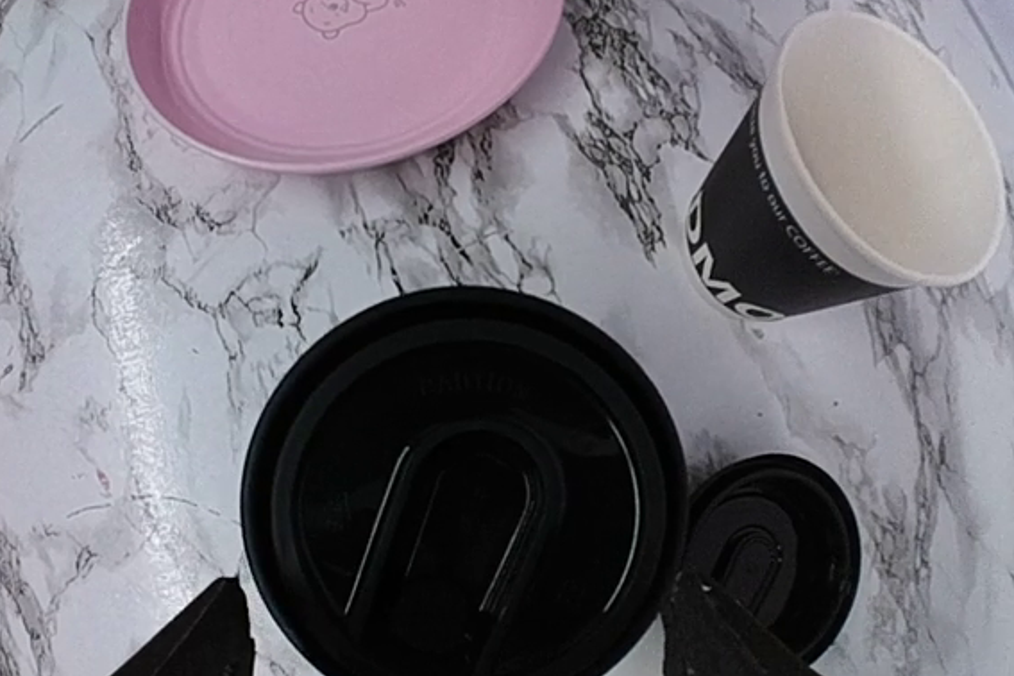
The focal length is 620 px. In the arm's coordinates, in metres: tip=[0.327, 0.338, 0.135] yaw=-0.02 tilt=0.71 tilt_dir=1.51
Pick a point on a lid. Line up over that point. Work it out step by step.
Lid: at (464, 498)
Where the gripper would land: (454, 591)
Gap right in the picture ~ 0.003 m
Gap up in the picture ~ 0.019 m
Picture right, in the arm's axes = (cos(yaw), sin(yaw)) = (cos(-0.02), sin(-0.02)) = (1.000, -0.020)
Picture up, in the arm's axes = (-sin(yaw), cos(yaw)) = (0.020, 1.000)
Move = gap right * picture right + gap up * picture up = 0.003 * (1.000, -0.020) + 0.019 * (0.020, 1.000) = (0.003, 0.019) m
Goal = tip + move = (0.327, 0.338) + (0.003, 0.019) = (0.330, 0.357) m
Distance to move = sqrt(0.003**2 + 0.019**2) = 0.019 m
Lined up before moving (within 0.02 m)? 0.019 < 0.02, so yes
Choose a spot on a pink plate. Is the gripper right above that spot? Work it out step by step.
Pink plate: at (317, 29)
Where the gripper would land: (454, 591)
Gap right in the picture ~ -0.056 m
Gap up in the picture ~ 0.212 m
Picture right, in the arm's axes = (cos(yaw), sin(yaw)) = (cos(-0.02), sin(-0.02)) = (1.000, -0.020)
Picture up, in the arm's axes = (-sin(yaw), cos(yaw)) = (0.020, 1.000)
Move = gap right * picture right + gap up * picture up = -0.056 * (1.000, -0.020) + 0.212 * (0.020, 1.000) = (-0.052, 0.213) m
Goal = tip + move = (0.327, 0.338) + (-0.052, 0.213) = (0.275, 0.551) m
Distance to move = sqrt((-0.052)**2 + 0.213**2) = 0.219 m
Lined up (within 0.02 m)? 0.219 >= 0.02, so no
